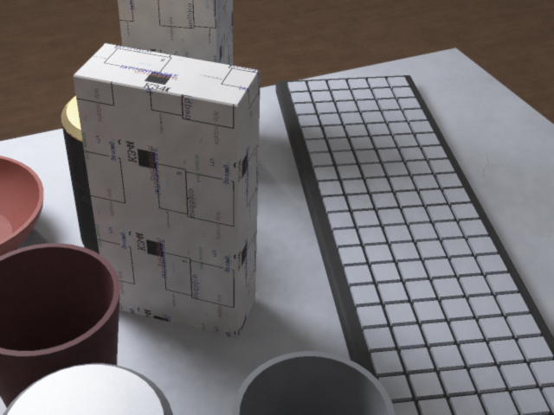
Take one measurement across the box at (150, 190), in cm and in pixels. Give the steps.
Physical span ≈ 9.7 cm
Opposite edges: (90, 189), (257, 192)
Span in the image = √((257 − 90)² + (192 − 189)²) = 167 px
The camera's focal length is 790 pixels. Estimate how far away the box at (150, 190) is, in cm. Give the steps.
Distance = focal length × physical span / span in the image = 790 × 9.7 / 167 = 45.9 cm
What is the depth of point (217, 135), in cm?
40.8
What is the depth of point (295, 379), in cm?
37.3
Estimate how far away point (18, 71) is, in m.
2.067
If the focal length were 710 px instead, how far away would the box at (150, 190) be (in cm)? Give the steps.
Distance = focal length × physical span / span in the image = 710 × 9.7 / 167 = 41.2 cm
